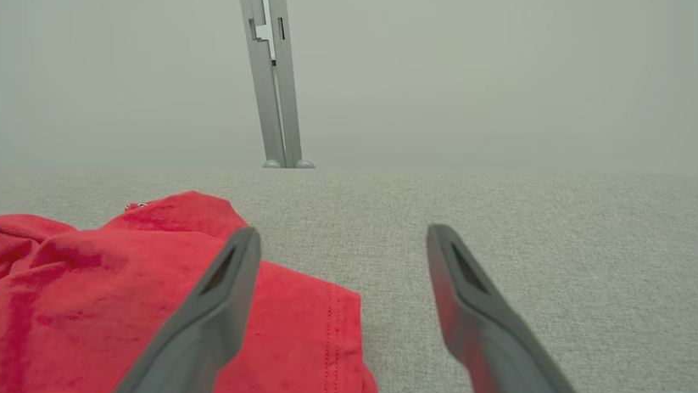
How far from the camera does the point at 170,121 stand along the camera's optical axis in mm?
809

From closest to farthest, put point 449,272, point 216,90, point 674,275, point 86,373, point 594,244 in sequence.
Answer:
point 449,272, point 86,373, point 674,275, point 594,244, point 216,90

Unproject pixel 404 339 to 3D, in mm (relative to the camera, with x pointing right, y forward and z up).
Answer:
(33, 247, -84)

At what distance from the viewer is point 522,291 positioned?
0.917 ft

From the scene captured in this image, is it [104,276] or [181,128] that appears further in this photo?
[181,128]

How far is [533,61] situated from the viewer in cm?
70.5

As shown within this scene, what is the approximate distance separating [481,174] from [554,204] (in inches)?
3.20

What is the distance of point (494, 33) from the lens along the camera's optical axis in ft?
2.265

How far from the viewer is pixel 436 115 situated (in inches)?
29.94

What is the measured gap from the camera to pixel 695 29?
0.662 meters

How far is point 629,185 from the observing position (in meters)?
0.419

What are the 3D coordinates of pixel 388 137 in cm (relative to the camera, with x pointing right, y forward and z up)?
(7.4, 78.7, 11.0)

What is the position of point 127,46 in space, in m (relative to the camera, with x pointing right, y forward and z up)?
(-0.405, 0.747, 0.275)

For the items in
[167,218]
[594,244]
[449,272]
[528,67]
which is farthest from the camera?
[528,67]

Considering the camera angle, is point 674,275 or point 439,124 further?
point 439,124

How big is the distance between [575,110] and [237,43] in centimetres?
59.7

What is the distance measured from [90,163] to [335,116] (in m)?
0.540

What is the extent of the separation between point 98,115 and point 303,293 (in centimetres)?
78.5

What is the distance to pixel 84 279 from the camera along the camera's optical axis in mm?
214

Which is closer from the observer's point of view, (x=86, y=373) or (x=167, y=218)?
(x=86, y=373)

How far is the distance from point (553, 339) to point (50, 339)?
0.273 metres

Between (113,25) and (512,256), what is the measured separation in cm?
77.1

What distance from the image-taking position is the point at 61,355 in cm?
19.8
